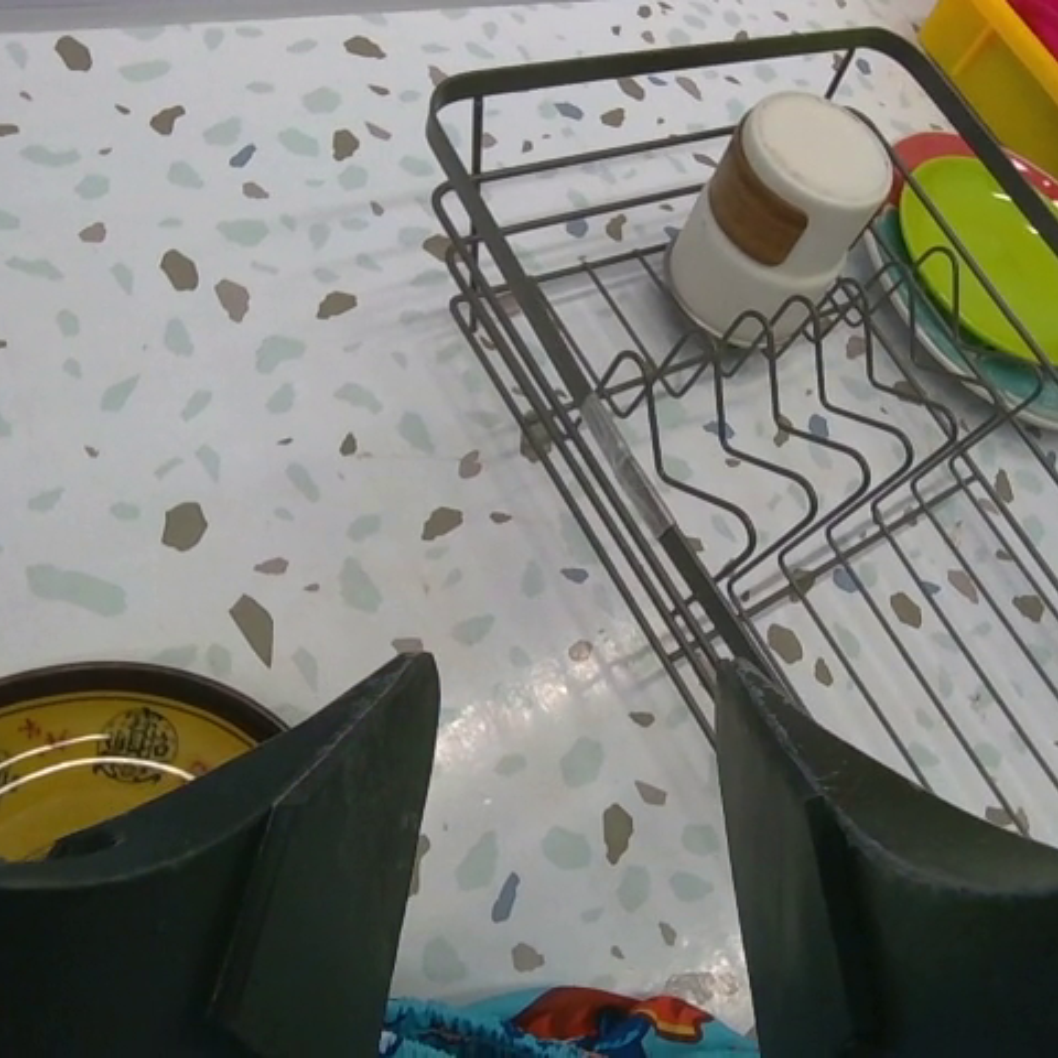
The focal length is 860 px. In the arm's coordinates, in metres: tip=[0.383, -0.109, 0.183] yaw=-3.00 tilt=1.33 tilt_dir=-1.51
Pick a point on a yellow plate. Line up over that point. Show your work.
Yellow plate: pixel (42, 754)
Where the gripper would land: (437, 827)
Error right in the picture ≈ -0.120 m
Error up in the picture ≈ 0.013 m
Picture right, in the arm's axes = (cos(yaw), sin(yaw)) = (cos(-3.00), sin(-3.00)) = (-0.990, -0.141)
Picture up, in the arm's axes = (-sin(yaw), cos(yaw)) = (0.141, -0.990)
Move = error right * picture right + error up * picture up = -0.120 * (-0.990, -0.141) + 0.013 * (0.141, -0.990) = (0.121, 0.004) m
Goal = tip + move = (0.383, -0.109) + (0.121, 0.004) = (0.504, -0.105) m
Length of the move = sqrt(0.121^2 + 0.004^2) = 0.121 m
Lined up before moving (within 0.02 m)? 0.121 >= 0.02, so no
